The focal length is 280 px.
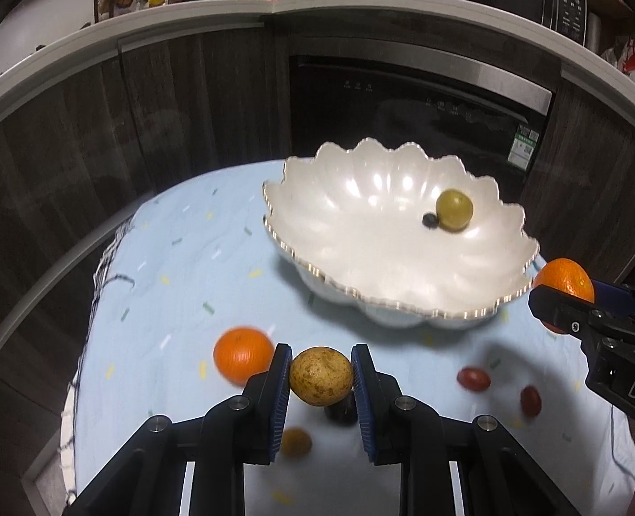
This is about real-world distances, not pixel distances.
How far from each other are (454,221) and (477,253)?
4.6 centimetres

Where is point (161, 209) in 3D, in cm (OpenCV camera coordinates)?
(-23.0, -7.7, 35.6)

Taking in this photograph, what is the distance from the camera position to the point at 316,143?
689 millimetres

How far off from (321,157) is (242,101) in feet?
1.30

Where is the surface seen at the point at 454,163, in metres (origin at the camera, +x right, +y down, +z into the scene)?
(0.185, -0.132, 0.326)

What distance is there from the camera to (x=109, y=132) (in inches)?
14.05

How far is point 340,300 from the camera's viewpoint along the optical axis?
20.4 cm

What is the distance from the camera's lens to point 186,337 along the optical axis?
0.713ft

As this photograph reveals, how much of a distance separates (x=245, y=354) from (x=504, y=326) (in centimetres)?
24.0

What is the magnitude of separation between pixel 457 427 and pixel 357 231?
263mm

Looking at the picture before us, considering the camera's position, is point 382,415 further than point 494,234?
No

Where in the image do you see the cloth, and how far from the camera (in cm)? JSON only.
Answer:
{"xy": [181, 264], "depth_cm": 27.9}

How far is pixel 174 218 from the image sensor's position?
34.0 centimetres

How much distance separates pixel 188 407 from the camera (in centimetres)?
17.3

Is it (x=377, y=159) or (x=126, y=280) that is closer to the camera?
(x=126, y=280)

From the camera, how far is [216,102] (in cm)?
52.2

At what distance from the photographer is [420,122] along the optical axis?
0.49m

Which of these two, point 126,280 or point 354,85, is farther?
point 354,85

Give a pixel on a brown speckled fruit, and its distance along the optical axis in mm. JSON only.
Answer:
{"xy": [321, 375], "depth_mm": 97}
